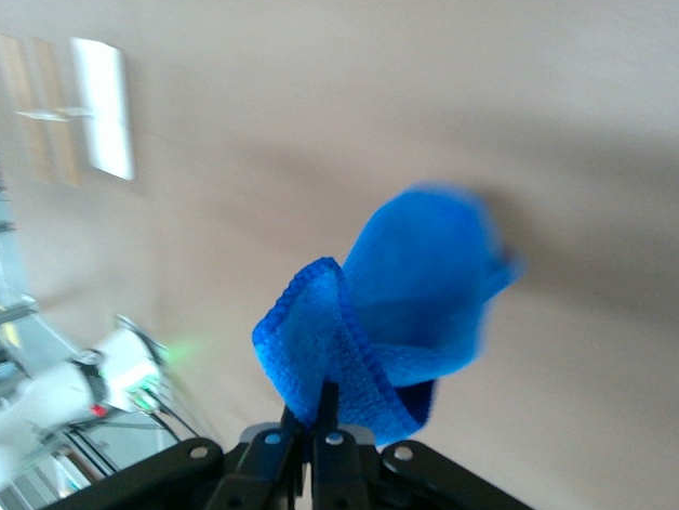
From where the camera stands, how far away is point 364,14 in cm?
45.5

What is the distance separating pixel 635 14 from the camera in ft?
1.08

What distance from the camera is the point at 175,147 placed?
28.11 inches

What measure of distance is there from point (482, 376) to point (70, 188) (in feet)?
3.24

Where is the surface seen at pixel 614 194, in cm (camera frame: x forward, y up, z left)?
(37.3, 5.5, -25.0)

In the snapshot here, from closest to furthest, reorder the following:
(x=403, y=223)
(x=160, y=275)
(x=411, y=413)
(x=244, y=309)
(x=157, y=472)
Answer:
(x=157, y=472) → (x=411, y=413) → (x=403, y=223) → (x=244, y=309) → (x=160, y=275)

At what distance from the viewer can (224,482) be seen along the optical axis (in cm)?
9.4

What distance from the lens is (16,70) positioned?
37.92 inches

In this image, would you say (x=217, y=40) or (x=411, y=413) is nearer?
(x=411, y=413)

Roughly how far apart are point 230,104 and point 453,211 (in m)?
0.40

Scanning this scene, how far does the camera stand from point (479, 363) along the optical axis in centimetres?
50.6

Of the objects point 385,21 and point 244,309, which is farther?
point 244,309

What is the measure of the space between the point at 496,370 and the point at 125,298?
33.84 inches

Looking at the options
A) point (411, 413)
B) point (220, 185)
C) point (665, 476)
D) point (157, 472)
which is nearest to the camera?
point (157, 472)

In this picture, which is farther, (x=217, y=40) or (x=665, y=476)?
(x=217, y=40)

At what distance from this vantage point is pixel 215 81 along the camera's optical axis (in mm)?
615

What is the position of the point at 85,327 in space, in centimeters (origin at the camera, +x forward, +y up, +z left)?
(120.0, -20.8, 72.7)

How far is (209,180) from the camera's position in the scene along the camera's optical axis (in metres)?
0.69

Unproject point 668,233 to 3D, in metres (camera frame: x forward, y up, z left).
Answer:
(0.359, 0.019, -0.288)

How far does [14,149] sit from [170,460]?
133.1cm

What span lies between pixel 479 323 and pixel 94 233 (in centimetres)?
99.2

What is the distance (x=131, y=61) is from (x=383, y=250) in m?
0.67

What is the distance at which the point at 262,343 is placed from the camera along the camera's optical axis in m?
0.13
